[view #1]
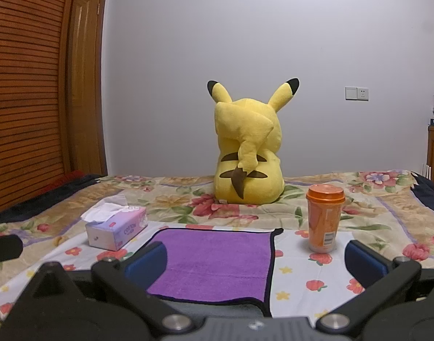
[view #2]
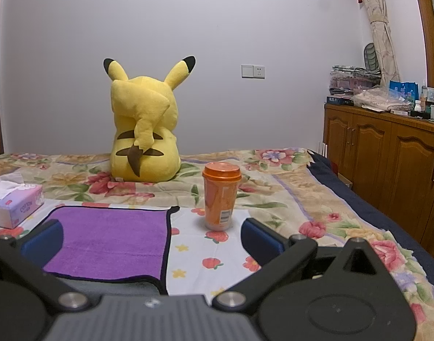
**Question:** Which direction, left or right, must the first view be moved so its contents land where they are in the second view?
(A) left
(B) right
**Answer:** A

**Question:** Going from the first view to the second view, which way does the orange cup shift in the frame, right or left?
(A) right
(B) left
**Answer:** B

